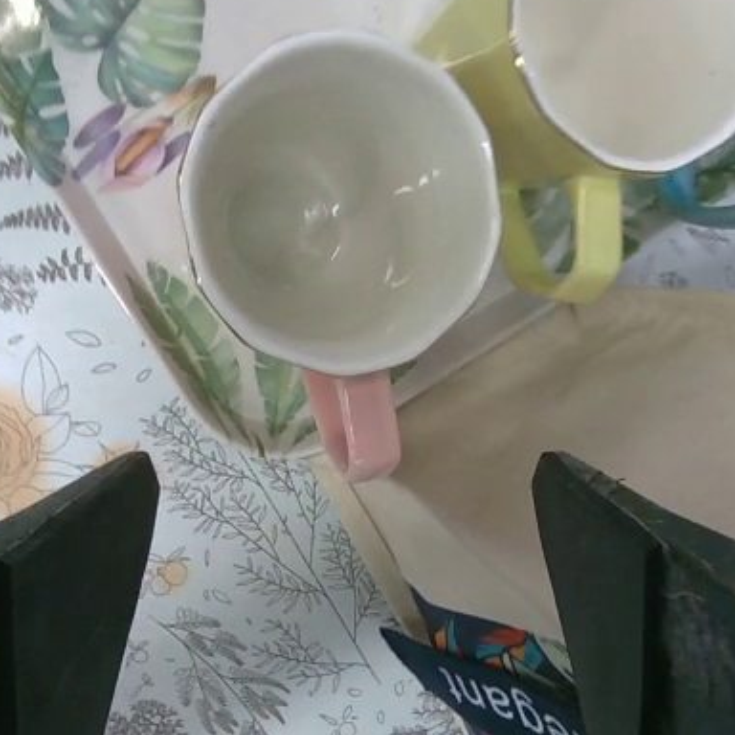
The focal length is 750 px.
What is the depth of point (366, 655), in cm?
32.8
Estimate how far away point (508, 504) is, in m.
0.226
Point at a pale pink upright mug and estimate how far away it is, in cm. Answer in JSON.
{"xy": [341, 198], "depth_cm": 28.9}
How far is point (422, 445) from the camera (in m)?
0.284
